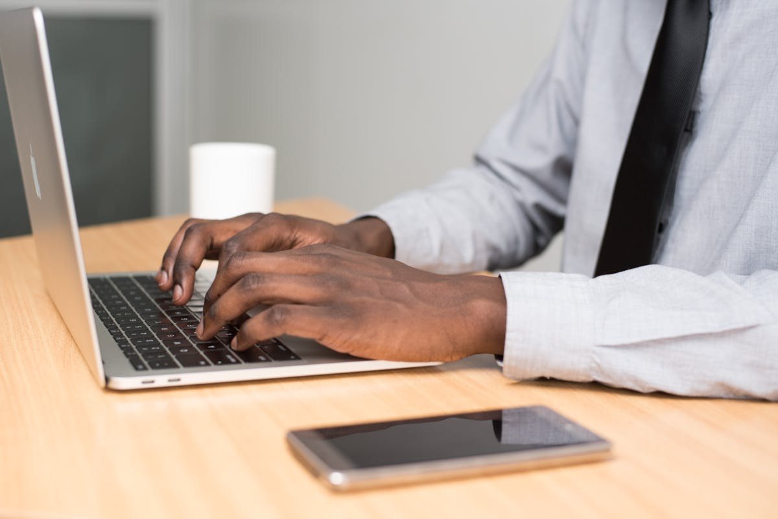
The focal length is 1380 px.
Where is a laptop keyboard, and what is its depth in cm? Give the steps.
Location: (168, 327)
Endpoints: (92, 299), (297, 359)
Apparent size = sqrt((297 - 92)^2 + (359 - 299)^2) = 214 px
True size: about 12.6 cm
Depth = focal length * true size / apparent size = 1380 * 12.6 / 214 = 81.3 cm
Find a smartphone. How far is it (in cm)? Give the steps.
Location: (445, 448)
Endpoints: (295, 455), (606, 440)
Apparent size = sqrt((606 - 295)^2 + (455 - 440)^2) = 311 px
True size: about 15.0 cm
Depth = focal length * true size / apparent size = 1380 * 15.0 / 311 = 66.6 cm
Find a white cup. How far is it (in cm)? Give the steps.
Location: (230, 179)
Endpoints: (190, 186), (275, 171)
Apparent size = sqrt((275 - 190)^2 + (186 - 171)^2) = 86 px
True size: about 7.0 cm
Depth = focal length * true size / apparent size = 1380 * 7.0 / 86 = 112.3 cm
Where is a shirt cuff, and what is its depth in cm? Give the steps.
Location: (548, 326)
Endpoints: (541, 273), (555, 378)
Apparent size = sqrt((555 - 541)^2 + (378 - 273)^2) = 106 px
True size: about 6.0 cm
Depth = focal length * true size / apparent size = 1380 * 6.0 / 106 = 78.1 cm
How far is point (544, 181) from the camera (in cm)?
117.9
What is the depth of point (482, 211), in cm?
113.0
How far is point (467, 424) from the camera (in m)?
0.70
